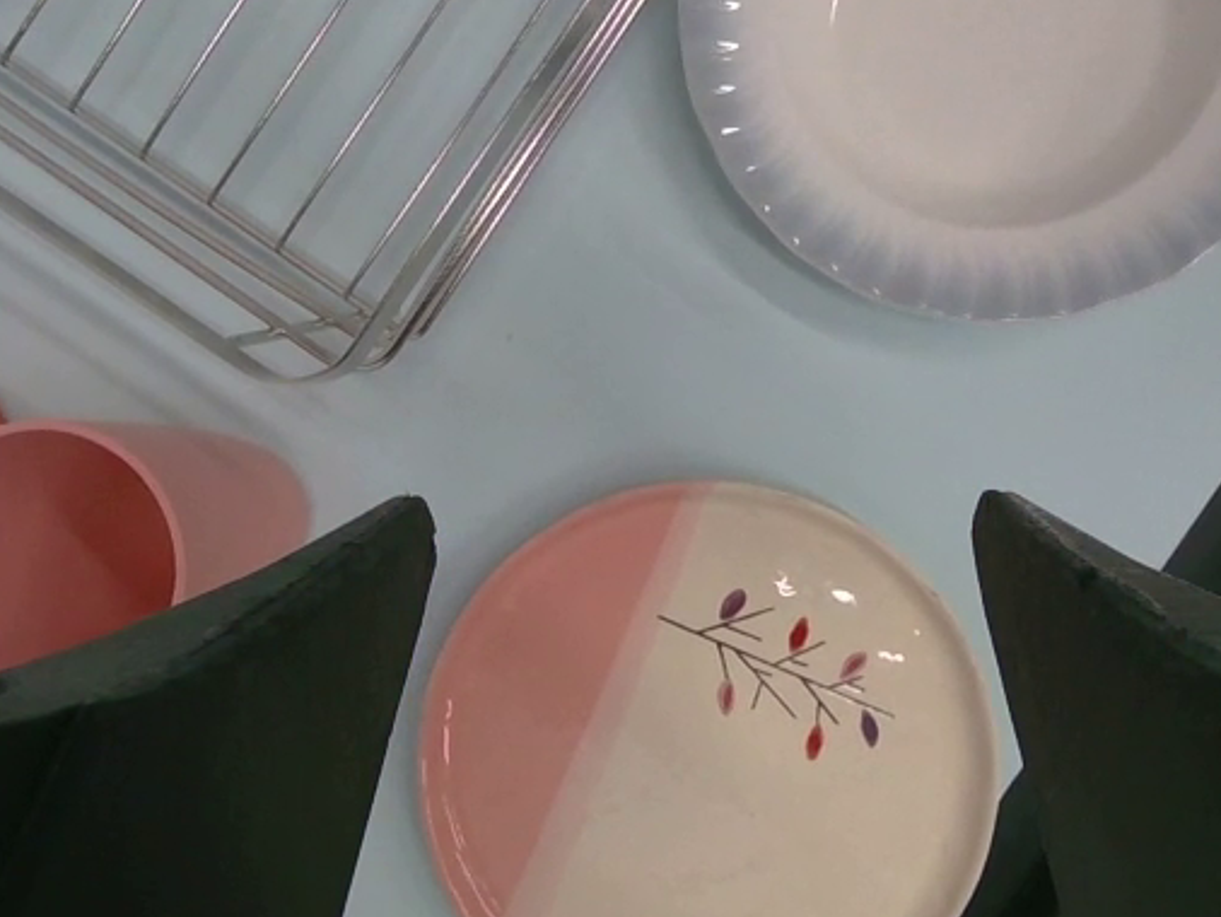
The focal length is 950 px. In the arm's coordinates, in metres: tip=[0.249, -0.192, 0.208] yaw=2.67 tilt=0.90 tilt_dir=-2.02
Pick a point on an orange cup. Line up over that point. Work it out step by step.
Orange cup: at (51, 544)
Where the gripper would land: (723, 463)
Gap right in the image ~ -0.210 m
Gap up in the image ~ -0.021 m
Image right, in the arm's axes = (cos(yaw), sin(yaw)) = (cos(2.67), sin(2.67)) = (-0.891, 0.454)
Image up, in the arm's axes = (-sin(yaw), cos(yaw)) = (-0.454, -0.891)
Move = gap right * image right + gap up * image up = -0.210 * (-0.891, 0.454) + (-0.021) * (-0.454, -0.891) = (0.197, -0.077) m
New position = tip + move = (0.249, -0.192) + (0.197, -0.077) = (0.446, -0.269) m
Distance to move = sqrt(0.197**2 + (-0.077)**2) = 0.212 m
Lined up already (within 0.02 m)? 0.212 >= 0.02, so no
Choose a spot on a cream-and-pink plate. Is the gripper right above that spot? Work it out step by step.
Cream-and-pink plate: at (703, 749)
Where the gripper would land: (723, 463)
Gap right in the image ~ -0.009 m
Gap up in the image ~ -0.103 m
Image right, in the arm's axes = (cos(yaw), sin(yaw)) = (cos(2.67), sin(2.67)) = (-0.891, 0.454)
Image up, in the arm's axes = (-sin(yaw), cos(yaw)) = (-0.454, -0.891)
Move = gap right * image right + gap up * image up = -0.009 * (-0.891, 0.454) + (-0.103) * (-0.454, -0.891) = (0.055, 0.088) m
New position = tip + move = (0.249, -0.192) + (0.055, 0.088) = (0.304, -0.104) m
Distance to move = sqrt(0.055**2 + 0.088**2) = 0.104 m
Lined up (within 0.02 m)? 0.104 >= 0.02, so no
